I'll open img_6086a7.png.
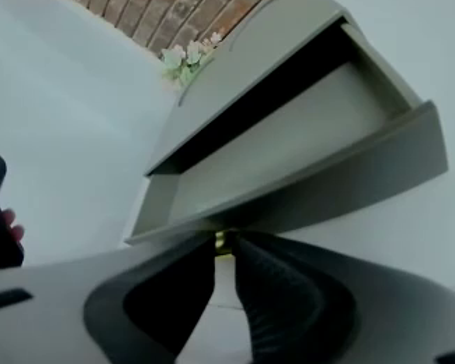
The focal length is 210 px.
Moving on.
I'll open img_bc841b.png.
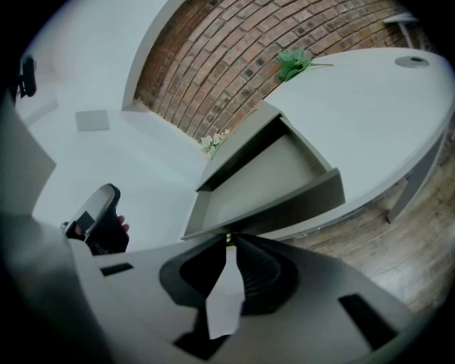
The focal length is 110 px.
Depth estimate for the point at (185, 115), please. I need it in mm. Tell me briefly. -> Close to 566 mm.
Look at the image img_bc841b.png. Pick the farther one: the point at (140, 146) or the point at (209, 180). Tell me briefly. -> The point at (140, 146) is farther.
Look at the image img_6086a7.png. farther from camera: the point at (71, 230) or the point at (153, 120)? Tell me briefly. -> The farther one is the point at (153, 120).
